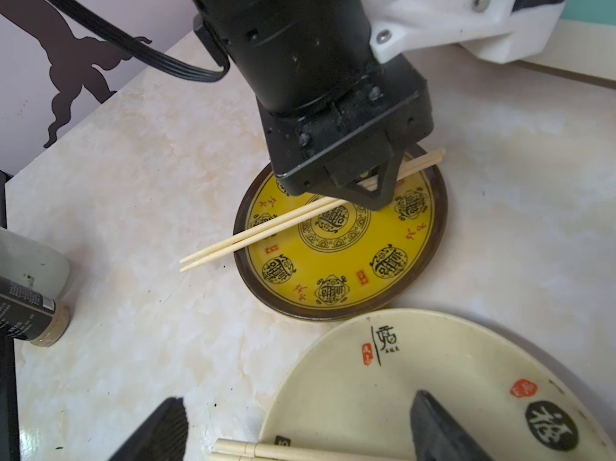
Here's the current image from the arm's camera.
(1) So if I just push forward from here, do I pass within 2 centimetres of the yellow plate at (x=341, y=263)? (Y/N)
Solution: N.
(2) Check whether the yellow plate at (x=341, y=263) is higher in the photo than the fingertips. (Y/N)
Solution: Y.
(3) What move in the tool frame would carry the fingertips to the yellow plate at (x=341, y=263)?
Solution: Right: 2.8 centimetres, then down: 2.5 centimetres, then forward: 12.0 centimetres.
